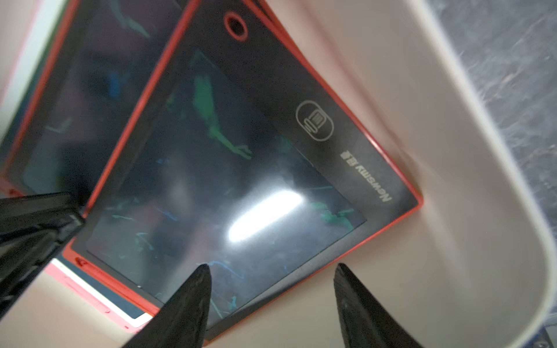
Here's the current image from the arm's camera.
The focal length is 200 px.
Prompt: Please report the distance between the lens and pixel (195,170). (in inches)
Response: 4.5in

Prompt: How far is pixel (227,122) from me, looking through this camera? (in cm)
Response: 10.3cm

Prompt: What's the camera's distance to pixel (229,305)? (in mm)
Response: 155mm

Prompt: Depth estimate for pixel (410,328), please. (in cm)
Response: 11.4cm

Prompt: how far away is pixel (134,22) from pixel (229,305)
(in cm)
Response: 18.1cm

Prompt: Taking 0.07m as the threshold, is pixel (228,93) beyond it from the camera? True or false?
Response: True

